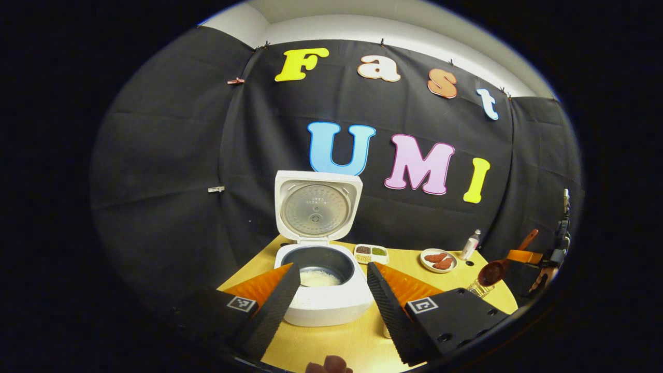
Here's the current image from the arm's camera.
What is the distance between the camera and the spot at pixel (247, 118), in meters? 0.762 meters
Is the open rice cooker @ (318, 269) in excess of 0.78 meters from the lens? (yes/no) no
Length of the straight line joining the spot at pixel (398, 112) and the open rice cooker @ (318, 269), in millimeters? 860 millimeters
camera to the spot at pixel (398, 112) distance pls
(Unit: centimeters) 69.7 centimeters
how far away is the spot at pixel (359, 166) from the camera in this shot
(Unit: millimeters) 782 millimeters
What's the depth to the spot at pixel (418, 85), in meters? 0.622 meters
